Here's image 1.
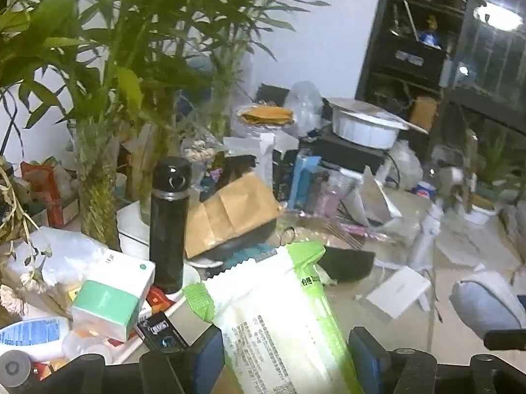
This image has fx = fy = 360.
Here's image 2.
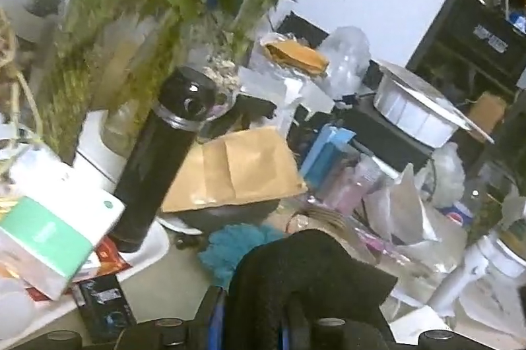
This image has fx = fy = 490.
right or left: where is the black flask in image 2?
Left.
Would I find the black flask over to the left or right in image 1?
Left.
